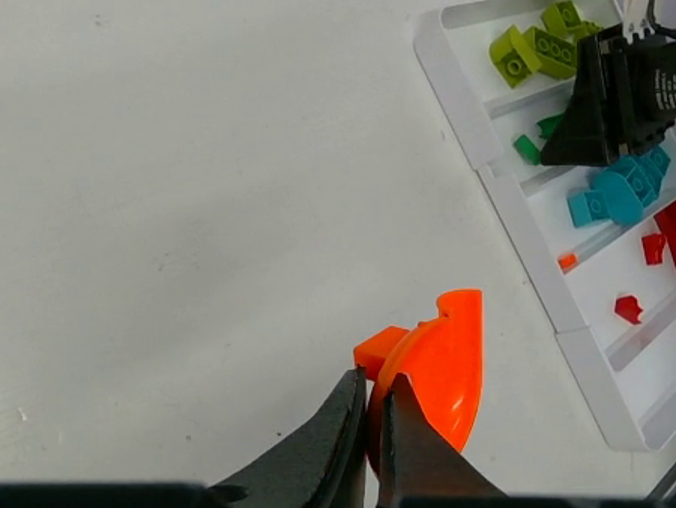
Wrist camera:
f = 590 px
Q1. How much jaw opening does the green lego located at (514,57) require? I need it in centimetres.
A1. Something like 3.5 cm.

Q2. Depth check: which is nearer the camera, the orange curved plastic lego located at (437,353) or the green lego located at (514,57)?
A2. The closer one is the orange curved plastic lego.

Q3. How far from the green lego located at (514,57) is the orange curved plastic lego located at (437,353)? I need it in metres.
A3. 0.490 m

